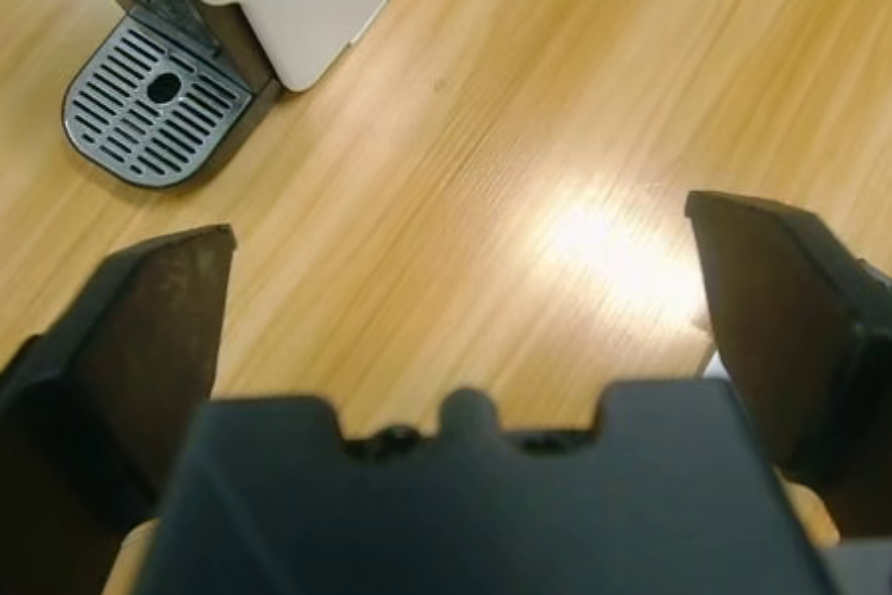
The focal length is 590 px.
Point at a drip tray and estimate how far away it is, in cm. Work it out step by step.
Pixel: (148, 112)
Edge pixels: (83, 69), (213, 150)
Apparent size = √((213 − 83)² + (150 − 69)²) = 153 px
Real size ≈ 8.3 cm
Depth = focal length × real size / apparent size = 590 × 8.3 / 153 = 32.0 cm
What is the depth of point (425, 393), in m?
0.32
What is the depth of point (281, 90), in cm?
33.9
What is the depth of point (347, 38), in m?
0.35
